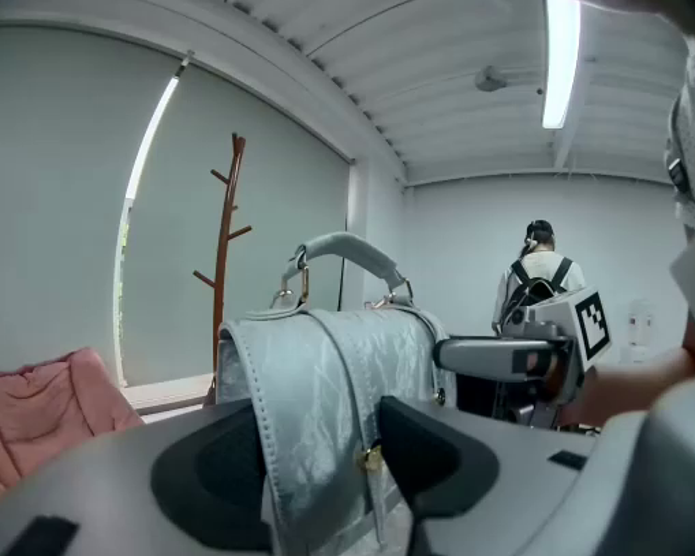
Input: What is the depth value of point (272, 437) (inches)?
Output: About 2.4 in.
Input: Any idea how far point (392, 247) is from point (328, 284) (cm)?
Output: About 102.2 cm.
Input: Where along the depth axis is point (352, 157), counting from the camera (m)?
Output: About 2.113 m.
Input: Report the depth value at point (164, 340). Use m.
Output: About 0.769 m.
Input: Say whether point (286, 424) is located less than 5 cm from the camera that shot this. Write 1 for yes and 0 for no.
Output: 0
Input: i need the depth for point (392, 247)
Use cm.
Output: About 249.2 cm.
